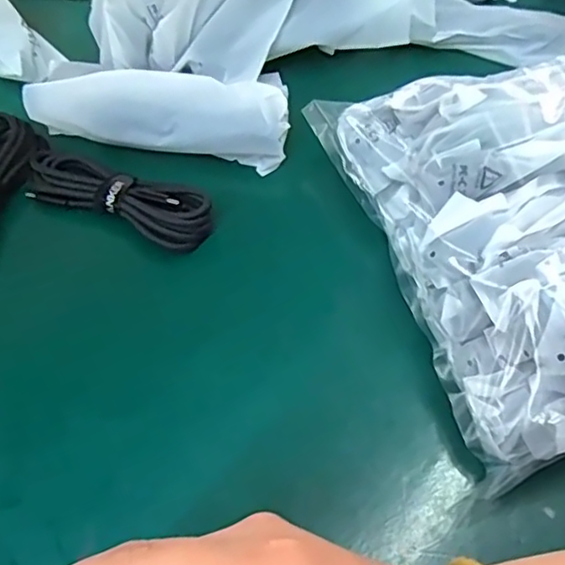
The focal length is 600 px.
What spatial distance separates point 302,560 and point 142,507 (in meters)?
0.145

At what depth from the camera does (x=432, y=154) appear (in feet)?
0.945

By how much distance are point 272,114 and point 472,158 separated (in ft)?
0.409

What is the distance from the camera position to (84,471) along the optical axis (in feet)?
0.903

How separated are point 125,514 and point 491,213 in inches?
8.22

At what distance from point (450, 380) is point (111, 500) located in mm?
162

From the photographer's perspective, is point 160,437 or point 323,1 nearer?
point 160,437

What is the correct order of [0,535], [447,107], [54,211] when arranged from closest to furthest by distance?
[0,535] < [447,107] < [54,211]

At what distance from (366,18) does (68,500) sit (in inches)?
13.29

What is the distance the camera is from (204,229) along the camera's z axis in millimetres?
333

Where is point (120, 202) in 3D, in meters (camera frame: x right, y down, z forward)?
(-0.090, -0.044, 0.335)

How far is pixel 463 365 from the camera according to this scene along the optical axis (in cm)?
27.1

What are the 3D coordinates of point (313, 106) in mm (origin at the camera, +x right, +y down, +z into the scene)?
(18, -103, 354)

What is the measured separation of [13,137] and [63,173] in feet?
0.133

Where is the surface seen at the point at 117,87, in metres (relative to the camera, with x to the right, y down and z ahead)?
(-0.096, -0.113, 0.351)

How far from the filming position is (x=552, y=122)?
0.285m

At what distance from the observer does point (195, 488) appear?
0.276 metres

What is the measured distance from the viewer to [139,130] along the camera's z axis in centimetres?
35.8

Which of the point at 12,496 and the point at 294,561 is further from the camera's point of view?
the point at 12,496

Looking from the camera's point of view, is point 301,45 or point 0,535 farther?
point 301,45

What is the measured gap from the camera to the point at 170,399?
0.981 ft

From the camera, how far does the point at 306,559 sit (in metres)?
0.143

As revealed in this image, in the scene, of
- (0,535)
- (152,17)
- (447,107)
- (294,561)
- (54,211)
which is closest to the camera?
(294,561)
